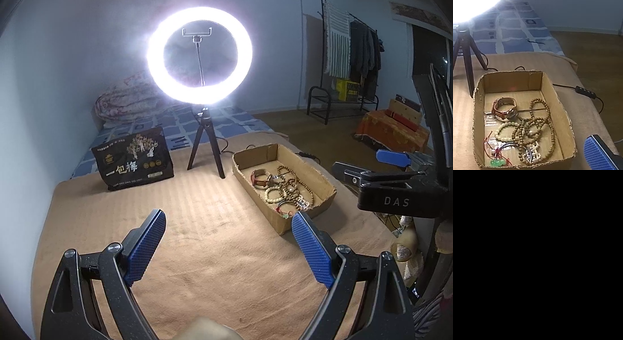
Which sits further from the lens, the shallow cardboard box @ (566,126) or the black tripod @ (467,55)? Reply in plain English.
Probably the black tripod.
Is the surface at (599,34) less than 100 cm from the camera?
No
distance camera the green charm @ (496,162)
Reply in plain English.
The camera is 30.9 cm from the green charm @ (496,162).
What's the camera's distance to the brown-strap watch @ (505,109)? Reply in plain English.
Looks like 42.8 cm.
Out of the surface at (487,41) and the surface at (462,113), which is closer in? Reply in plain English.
The surface at (462,113) is nearer the lens.
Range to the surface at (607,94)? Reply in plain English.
107.6 cm from the camera.
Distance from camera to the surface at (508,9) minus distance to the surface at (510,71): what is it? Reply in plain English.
Approximately 81.5 cm.
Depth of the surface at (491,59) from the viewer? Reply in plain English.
Around 62.7 cm.
